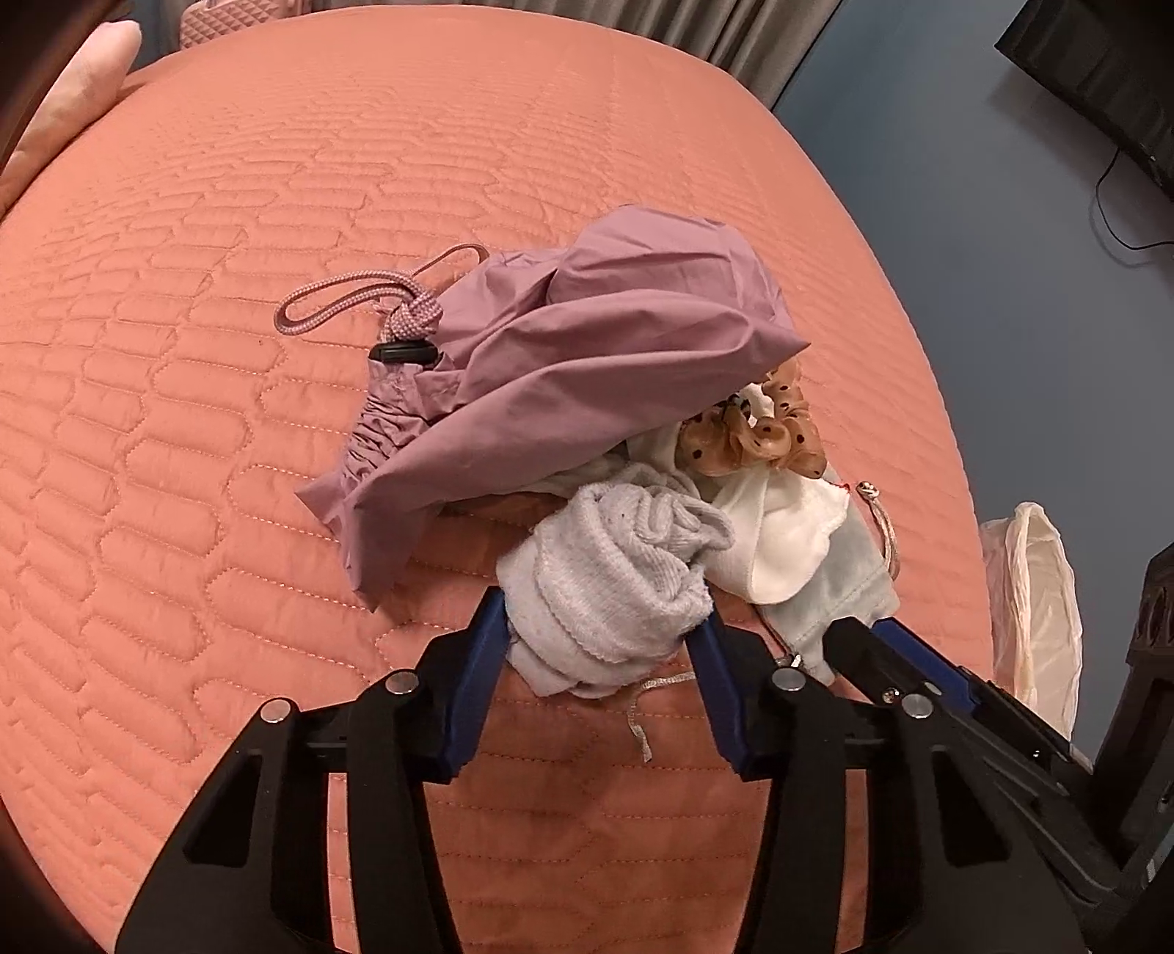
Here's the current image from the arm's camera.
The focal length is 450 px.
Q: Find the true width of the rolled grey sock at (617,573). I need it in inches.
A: 1.7
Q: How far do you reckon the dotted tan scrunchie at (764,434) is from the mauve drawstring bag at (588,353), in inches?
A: 2.2
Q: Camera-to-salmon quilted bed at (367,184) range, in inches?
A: 7.3
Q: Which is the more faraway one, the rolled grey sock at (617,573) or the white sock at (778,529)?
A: white sock
